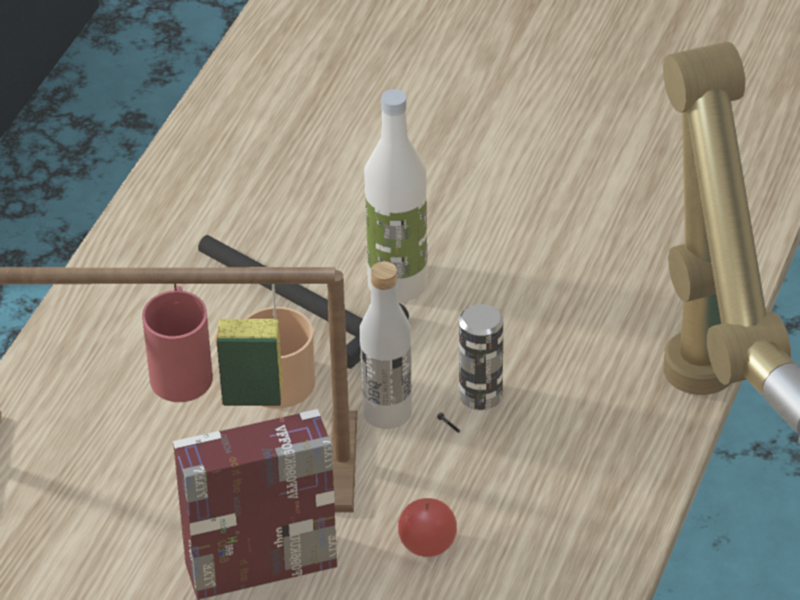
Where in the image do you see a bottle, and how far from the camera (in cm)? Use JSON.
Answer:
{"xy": [397, 202], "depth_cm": 344.3}

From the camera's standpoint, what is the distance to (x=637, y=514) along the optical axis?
129.28 inches

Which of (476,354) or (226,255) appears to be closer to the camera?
(476,354)

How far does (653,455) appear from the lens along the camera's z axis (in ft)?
11.001

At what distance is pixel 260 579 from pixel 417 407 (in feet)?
1.104

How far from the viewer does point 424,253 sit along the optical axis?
353.0 cm

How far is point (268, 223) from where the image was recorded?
12.044 ft

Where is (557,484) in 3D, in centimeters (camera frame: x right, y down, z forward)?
(18.6, 21.8, 332.1)

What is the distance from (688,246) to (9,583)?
880 millimetres

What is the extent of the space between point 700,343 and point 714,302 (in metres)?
0.068

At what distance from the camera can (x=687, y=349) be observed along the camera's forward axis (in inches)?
134.10

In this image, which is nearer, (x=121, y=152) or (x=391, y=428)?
(x=391, y=428)

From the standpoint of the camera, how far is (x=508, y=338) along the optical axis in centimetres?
350.5

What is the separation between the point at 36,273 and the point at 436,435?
21.45 inches

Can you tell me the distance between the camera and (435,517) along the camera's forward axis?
3.203 metres

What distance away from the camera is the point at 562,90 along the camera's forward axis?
3.864 metres

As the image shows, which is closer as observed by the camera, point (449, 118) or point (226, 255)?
point (226, 255)

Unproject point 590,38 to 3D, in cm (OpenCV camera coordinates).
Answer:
(26.7, -36.7, 394.9)
